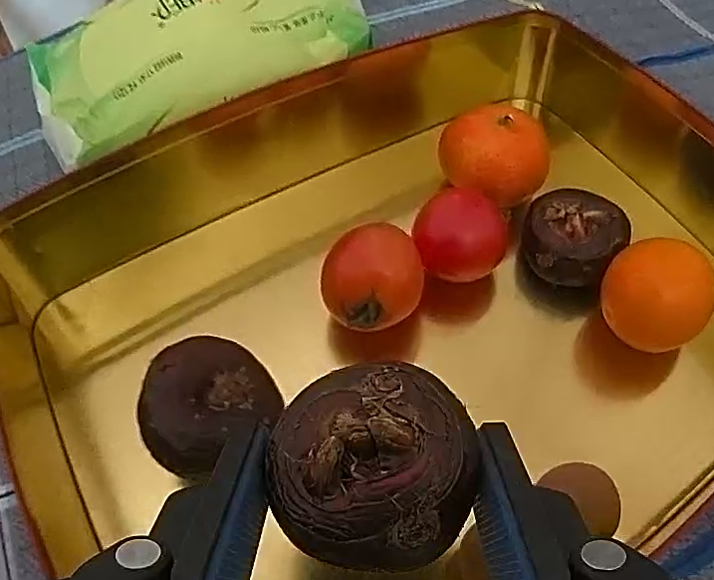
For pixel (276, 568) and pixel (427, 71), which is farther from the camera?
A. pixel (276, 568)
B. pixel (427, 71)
B
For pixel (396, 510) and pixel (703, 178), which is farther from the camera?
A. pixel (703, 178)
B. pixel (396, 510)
A
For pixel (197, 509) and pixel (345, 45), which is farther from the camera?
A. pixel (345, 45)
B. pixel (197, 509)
A
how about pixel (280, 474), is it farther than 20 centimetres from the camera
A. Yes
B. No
B
